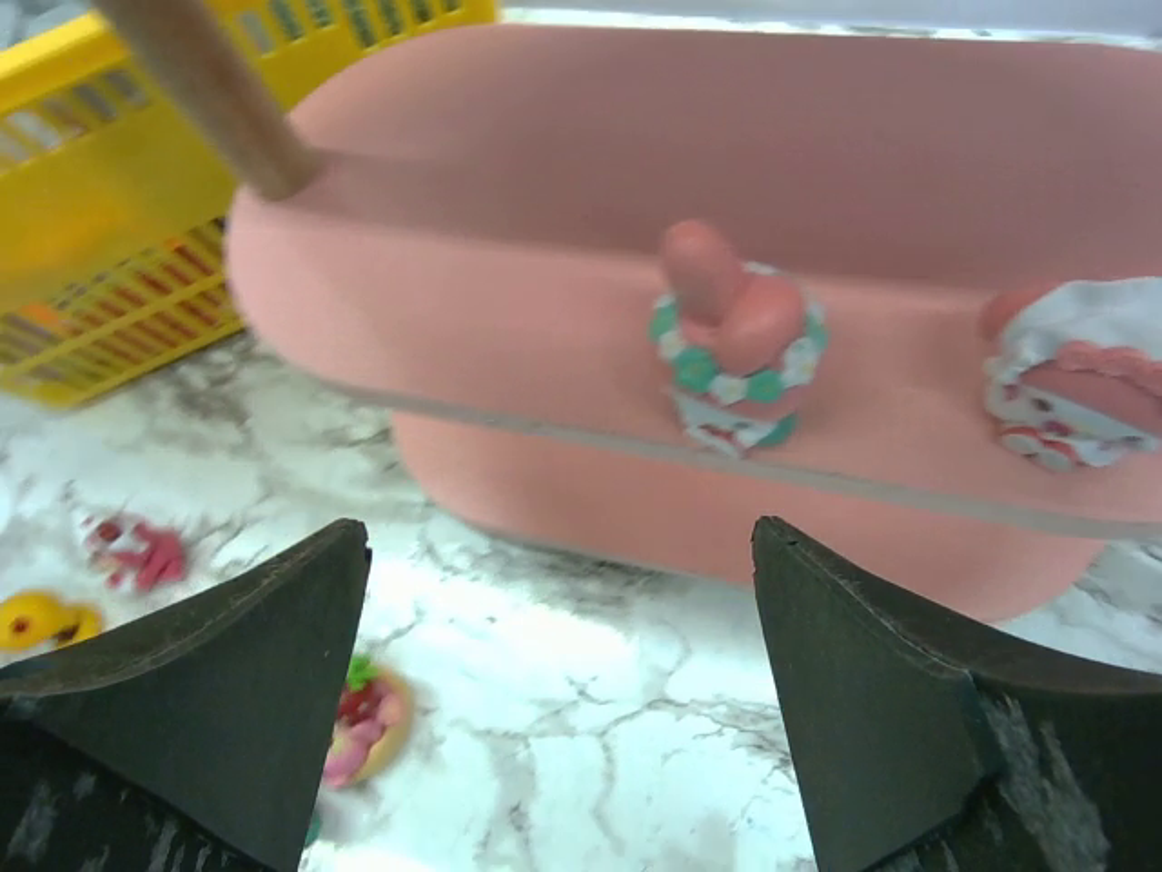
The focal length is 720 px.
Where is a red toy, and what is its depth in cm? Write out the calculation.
Position in the image: (138, 553)
Endpoints: (91, 553), (184, 553)
Apparent span = 184 − 91 = 93 px
Real span ≈ 5.2 cm
Distance = focal length × real span / apparent span = 720 × 5.2 / 93 = 40.3 cm
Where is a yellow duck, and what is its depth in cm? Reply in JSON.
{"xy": [33, 618], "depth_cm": 39.9}
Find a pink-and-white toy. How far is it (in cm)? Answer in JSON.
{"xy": [1075, 371], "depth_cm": 15.7}
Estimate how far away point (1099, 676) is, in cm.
6.5
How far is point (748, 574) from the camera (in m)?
0.36
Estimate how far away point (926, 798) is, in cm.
7.3
